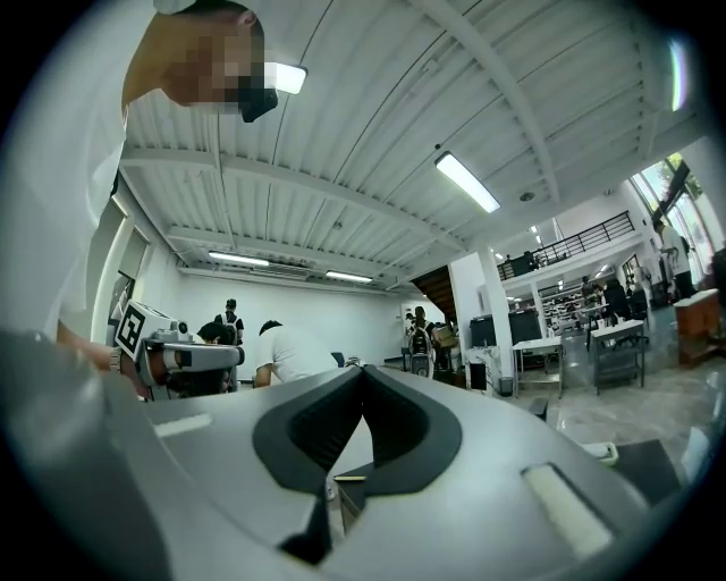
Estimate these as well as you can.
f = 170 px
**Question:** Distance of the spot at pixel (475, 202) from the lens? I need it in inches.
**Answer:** 85.4 inches

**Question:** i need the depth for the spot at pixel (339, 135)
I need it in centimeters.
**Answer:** 132.6 centimeters

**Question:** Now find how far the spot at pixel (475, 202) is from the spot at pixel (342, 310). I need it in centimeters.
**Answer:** 424.3 centimeters

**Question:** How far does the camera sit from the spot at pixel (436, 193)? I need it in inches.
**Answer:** 81.7 inches

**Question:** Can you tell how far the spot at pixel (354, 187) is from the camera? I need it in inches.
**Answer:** 78.7 inches

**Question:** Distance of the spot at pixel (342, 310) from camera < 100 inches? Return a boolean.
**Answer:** False

